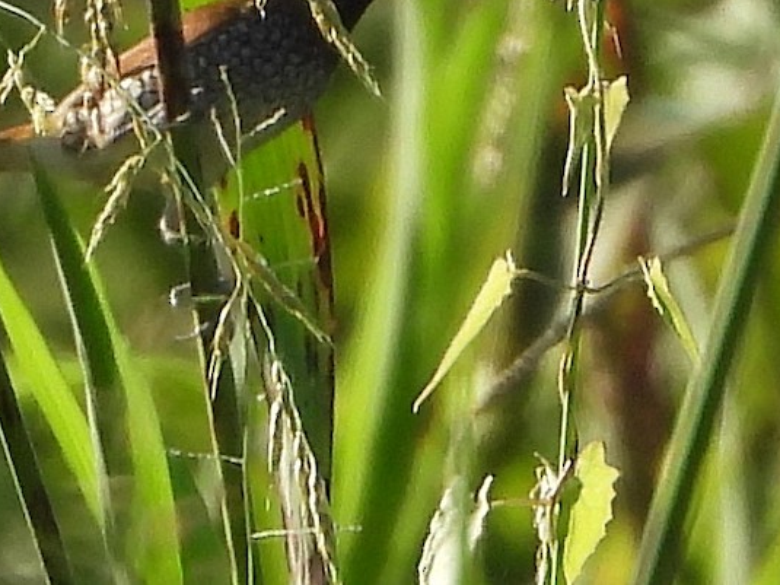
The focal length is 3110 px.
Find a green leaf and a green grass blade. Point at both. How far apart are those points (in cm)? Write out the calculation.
Green leaf: pixel (40, 368), depth ≈ 66.1 cm
Green grass blade: pixel (118, 407), depth ≈ 64.8 cm
Difference in the image plane ≈ 1.8 cm
Depth difference = 66.1 - 64.8 = 1.3 cm
Distance = √(difference in the image plane² + depth difference²) = √(1.8² + 1.3²) = 2.2 cm
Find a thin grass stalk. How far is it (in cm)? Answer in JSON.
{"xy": [169, 63], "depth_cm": 62.3}
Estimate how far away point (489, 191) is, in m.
0.726
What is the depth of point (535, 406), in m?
0.764
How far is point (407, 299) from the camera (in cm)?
69.3
